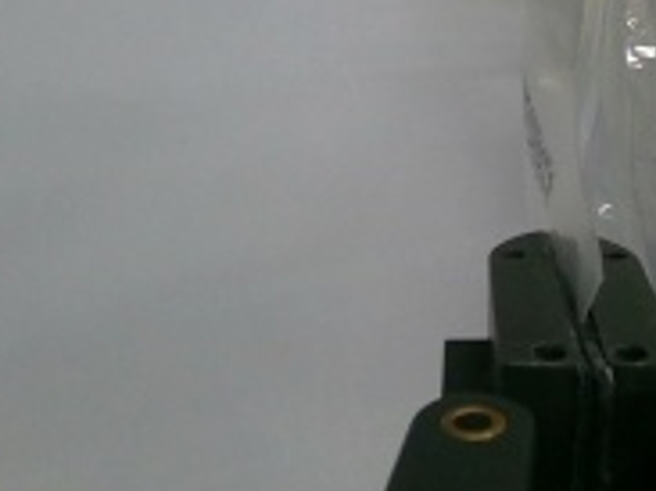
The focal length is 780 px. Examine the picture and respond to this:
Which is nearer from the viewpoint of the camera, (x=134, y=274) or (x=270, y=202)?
(x=134, y=274)

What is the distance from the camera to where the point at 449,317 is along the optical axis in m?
0.196

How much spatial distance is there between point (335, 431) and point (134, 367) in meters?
0.043

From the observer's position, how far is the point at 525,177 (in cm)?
23.6

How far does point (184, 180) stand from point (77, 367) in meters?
0.054

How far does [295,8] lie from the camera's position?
25.0cm

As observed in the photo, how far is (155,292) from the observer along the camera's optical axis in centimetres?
17.8

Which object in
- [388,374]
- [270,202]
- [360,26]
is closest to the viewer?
[388,374]

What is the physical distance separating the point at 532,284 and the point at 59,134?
137mm

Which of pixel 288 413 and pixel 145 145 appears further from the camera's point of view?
pixel 145 145

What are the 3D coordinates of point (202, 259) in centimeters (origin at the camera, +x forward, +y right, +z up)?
(18.6, -2.8, -0.3)

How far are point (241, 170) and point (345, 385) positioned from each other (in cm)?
6.3

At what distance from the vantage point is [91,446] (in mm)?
156

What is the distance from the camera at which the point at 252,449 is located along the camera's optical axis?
0.163 metres

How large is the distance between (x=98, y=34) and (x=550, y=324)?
0.170 meters

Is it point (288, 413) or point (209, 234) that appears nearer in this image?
point (288, 413)

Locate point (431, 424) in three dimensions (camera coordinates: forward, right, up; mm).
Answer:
(72, 10, -17)

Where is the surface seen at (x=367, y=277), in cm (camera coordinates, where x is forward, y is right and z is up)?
(19.6, 1.0, -0.8)

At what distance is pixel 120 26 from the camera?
22.3cm

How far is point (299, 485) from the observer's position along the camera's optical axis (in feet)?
0.528

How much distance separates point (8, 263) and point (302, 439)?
0.229 ft

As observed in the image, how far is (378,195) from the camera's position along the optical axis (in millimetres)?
213

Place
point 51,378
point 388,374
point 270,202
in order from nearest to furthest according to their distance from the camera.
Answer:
point 51,378, point 388,374, point 270,202
